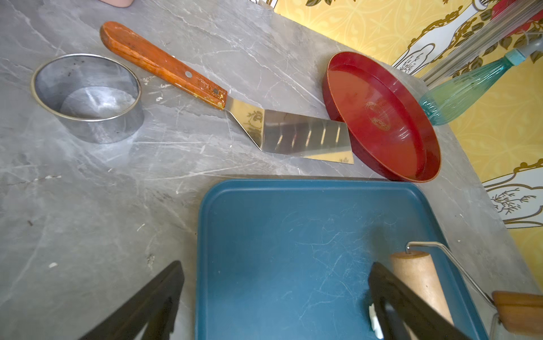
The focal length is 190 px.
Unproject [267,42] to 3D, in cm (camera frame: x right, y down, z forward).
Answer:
(-1.1, -21.7, 36.1)

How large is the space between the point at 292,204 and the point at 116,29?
0.235 metres

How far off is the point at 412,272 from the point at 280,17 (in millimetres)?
486

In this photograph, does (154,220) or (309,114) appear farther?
(309,114)

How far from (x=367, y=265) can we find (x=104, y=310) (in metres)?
0.263

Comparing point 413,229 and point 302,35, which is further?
point 302,35

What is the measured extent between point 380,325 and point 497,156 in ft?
2.437

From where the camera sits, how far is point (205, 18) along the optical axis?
317 millimetres

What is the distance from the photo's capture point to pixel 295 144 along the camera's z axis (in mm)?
275

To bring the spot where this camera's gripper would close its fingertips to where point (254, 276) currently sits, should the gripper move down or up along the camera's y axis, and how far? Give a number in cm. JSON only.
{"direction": "down", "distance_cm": 5.1}

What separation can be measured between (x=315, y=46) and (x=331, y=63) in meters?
0.078

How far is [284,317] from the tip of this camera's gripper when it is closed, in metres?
0.120

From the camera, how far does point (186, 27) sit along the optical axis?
0.952ft

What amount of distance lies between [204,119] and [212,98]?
35mm

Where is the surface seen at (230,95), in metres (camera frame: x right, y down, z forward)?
(-0.060, -0.093, 0.271)

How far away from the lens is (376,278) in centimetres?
8.9

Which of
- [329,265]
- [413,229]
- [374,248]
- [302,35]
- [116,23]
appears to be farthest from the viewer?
[302,35]

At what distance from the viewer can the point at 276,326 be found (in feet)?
0.569

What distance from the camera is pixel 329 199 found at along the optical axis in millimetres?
261

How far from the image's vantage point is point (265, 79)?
315 mm

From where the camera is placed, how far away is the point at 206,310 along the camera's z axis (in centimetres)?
15.8

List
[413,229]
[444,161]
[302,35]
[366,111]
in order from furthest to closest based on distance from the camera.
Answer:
[444,161]
[302,35]
[366,111]
[413,229]

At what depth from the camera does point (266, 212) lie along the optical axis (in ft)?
0.709

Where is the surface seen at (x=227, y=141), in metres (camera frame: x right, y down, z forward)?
(-0.057, -0.027, 0.236)

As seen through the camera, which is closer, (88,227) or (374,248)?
(88,227)

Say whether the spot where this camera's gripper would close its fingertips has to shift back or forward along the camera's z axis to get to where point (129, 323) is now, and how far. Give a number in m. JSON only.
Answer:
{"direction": "back", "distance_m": 0.033}

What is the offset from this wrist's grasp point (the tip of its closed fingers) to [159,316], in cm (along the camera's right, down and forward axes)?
(-4.9, 1.0, -1.5)
